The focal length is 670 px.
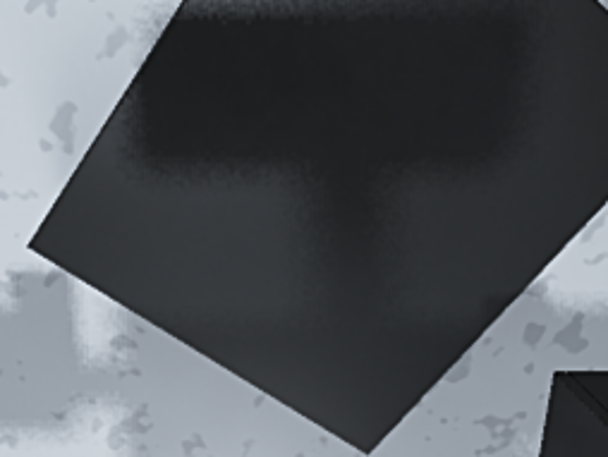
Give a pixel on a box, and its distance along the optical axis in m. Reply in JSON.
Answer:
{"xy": [360, 132], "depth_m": 0.154}

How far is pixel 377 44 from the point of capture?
14.9 centimetres

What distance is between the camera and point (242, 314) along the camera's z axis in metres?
0.166

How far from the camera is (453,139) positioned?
0.157 m

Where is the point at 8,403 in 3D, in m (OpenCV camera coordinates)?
(-0.096, 0.057, 0.207)

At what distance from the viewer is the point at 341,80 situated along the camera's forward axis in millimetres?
150

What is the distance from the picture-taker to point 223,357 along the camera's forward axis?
169 mm

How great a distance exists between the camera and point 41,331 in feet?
0.658

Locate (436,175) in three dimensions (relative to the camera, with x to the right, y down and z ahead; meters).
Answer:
(0.030, -0.012, 0.159)

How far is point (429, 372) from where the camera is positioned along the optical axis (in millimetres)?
176

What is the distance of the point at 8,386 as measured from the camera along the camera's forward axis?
0.205 metres
